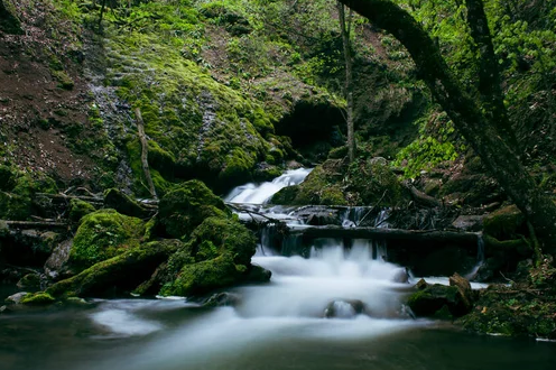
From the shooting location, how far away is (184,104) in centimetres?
1730

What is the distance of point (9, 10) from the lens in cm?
1584

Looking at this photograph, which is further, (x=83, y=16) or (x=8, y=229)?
(x=83, y=16)

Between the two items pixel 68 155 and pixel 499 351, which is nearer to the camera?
pixel 499 351

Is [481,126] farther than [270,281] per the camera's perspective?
No

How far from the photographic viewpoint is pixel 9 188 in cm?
971

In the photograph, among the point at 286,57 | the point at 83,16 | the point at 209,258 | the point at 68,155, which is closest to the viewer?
the point at 209,258

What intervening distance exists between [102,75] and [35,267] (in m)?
10.6

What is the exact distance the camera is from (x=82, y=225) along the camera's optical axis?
27.1ft

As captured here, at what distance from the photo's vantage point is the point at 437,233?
8.75 metres

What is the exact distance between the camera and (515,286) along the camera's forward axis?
6029 millimetres

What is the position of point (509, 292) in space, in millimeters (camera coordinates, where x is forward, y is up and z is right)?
(5711, -1399, 3016)

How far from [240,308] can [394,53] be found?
74.7ft

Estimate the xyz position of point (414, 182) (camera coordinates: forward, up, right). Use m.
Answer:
(13.85, 0.08, 4.29)

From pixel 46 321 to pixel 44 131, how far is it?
383 inches

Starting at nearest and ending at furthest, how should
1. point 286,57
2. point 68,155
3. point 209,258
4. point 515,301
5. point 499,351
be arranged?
point 499,351, point 515,301, point 209,258, point 68,155, point 286,57

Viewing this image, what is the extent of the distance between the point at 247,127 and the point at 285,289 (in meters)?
12.0

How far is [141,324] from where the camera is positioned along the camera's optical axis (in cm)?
587

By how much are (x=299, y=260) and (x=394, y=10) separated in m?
5.73

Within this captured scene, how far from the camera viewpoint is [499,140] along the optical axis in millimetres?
4728

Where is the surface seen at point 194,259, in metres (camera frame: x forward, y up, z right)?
(7.64, -1.32, -1.48)

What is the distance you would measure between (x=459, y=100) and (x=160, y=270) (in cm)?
554

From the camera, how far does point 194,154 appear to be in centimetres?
1594
